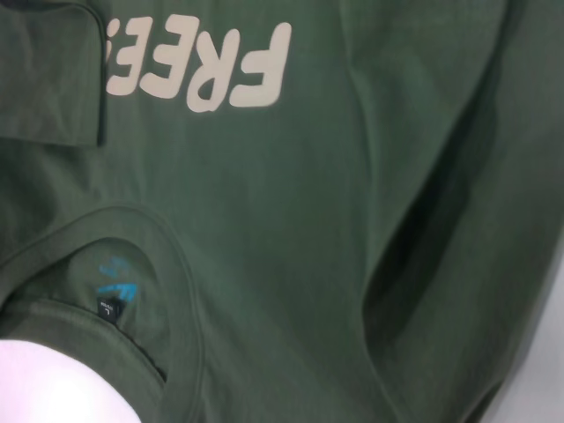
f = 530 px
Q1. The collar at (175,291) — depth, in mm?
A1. Estimated at 323 mm.

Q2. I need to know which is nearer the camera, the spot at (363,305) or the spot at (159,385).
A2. The spot at (363,305) is nearer the lens.

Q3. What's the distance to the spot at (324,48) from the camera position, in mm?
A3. Around 275 mm.

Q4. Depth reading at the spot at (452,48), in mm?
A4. 234 mm.

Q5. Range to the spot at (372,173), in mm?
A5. That's 249 mm.

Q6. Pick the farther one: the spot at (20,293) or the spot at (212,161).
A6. The spot at (20,293), I'd say.

